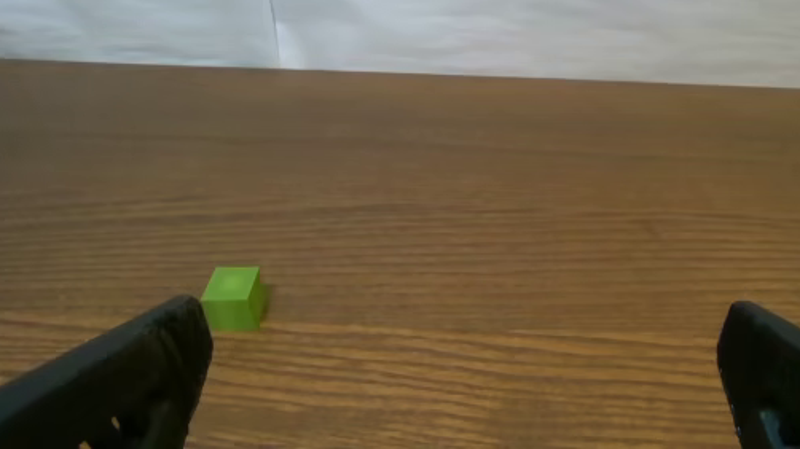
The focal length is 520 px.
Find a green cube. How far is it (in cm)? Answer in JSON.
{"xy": [235, 290], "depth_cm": 30.3}
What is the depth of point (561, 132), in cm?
52.2
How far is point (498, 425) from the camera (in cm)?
25.9
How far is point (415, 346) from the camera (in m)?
0.30
